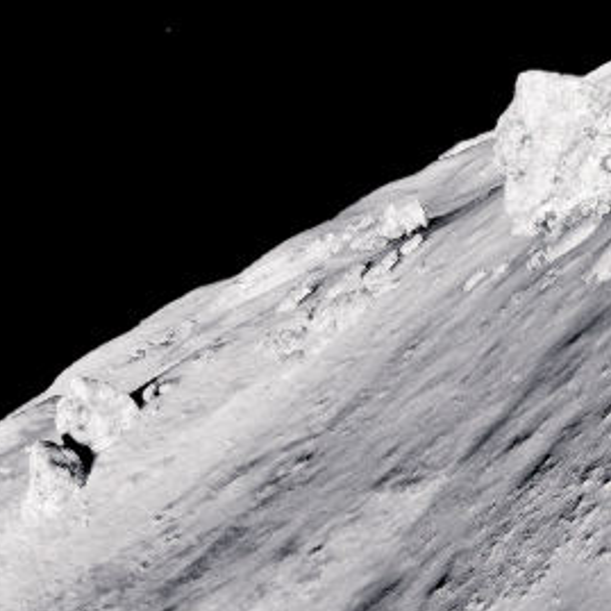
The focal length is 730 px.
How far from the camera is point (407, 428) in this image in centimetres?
1276

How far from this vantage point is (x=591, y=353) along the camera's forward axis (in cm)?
867

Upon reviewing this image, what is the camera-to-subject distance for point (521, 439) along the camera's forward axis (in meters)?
8.39

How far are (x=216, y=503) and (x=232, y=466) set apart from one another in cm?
214

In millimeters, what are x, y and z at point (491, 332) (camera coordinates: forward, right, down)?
(13193, 3187, 424)

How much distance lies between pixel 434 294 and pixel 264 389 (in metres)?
8.32

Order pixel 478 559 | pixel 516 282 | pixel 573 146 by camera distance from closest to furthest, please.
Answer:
1. pixel 478 559
2. pixel 516 282
3. pixel 573 146

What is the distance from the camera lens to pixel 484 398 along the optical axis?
10817 millimetres

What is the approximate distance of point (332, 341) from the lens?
2546 cm

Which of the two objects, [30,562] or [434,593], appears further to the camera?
[30,562]

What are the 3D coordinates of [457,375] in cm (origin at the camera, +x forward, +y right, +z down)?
(1284, 252, 114)

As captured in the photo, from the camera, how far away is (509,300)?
1390 cm

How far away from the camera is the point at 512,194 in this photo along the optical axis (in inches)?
728

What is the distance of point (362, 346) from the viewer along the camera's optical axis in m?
22.1

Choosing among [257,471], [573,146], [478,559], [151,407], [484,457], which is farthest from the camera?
[151,407]

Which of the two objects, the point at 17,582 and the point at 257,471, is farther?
the point at 17,582

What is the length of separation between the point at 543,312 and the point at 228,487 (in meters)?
11.3

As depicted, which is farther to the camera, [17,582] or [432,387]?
[17,582]

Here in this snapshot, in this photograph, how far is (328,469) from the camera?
14.8 m

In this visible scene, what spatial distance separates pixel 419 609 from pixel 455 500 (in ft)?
5.80

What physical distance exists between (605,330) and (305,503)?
22.7 feet

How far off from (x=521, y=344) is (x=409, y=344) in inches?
279

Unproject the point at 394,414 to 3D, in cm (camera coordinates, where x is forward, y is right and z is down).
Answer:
(1435, 161, 202)
